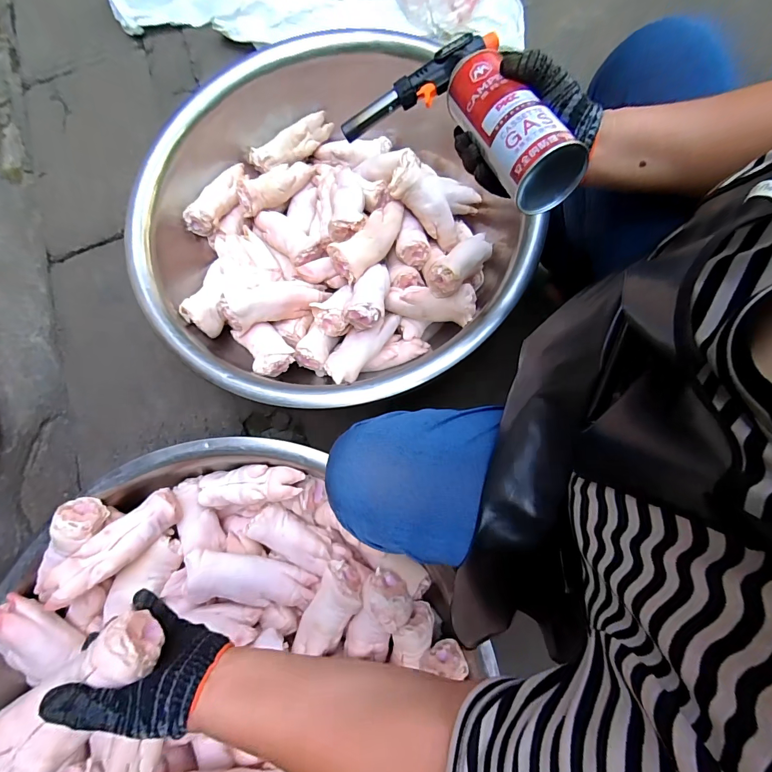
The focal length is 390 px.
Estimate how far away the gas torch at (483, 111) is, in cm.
38.5
